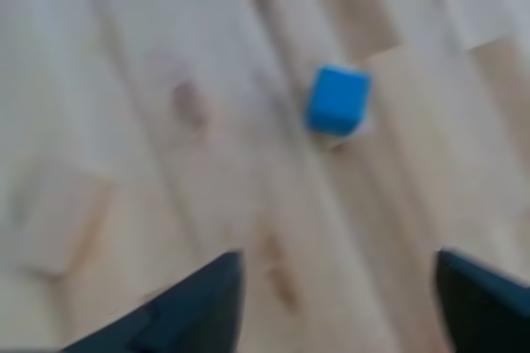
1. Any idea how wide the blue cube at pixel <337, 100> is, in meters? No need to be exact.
0.03
